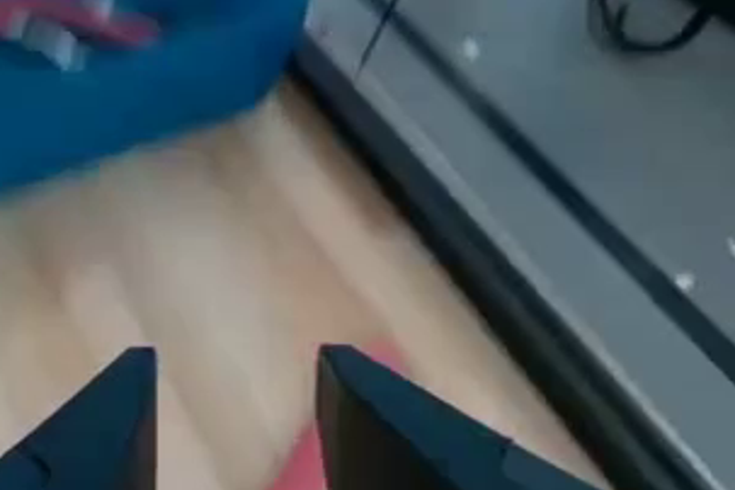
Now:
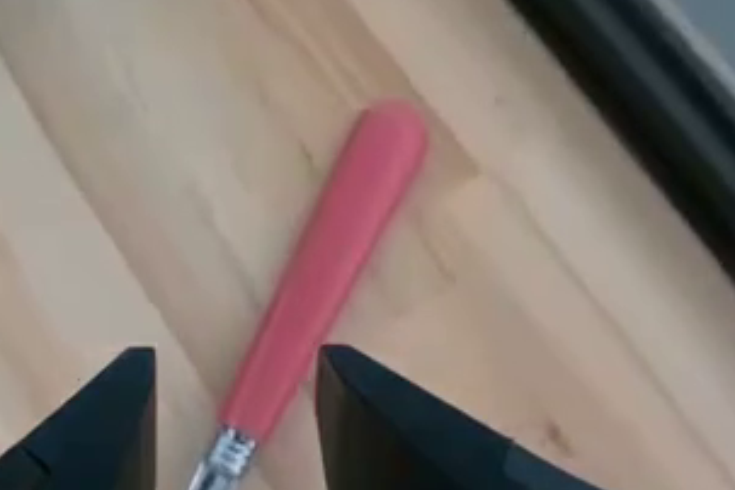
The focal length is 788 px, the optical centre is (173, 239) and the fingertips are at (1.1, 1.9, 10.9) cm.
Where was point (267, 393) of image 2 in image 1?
out of view
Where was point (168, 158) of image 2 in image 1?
[223, 358]
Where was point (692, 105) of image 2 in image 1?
[564, 354]
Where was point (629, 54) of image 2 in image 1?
[526, 323]
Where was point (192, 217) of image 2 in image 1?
[236, 391]
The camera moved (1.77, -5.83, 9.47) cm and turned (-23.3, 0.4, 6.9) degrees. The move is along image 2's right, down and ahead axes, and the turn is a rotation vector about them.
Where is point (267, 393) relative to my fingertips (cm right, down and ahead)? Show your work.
Match in image 1: out of view, so can't triangulate
Estimated depth ≈ 18.0 cm
Right of the camera = (x - centre x) * depth / focal length = (267 - 173) * 18.0 / 788 = 2.1 cm
Down from the camera = (y - centre y) * depth / focal length = (393 - 239) * 18.0 / 788 = 3.5 cm
Offset = (right, down, depth) - fingertips = (2.1, 3.5, 18.0) - (1.1, 1.9, 10.9) = (1.0, 1.6, 7.1) cm
Between the fingers? no
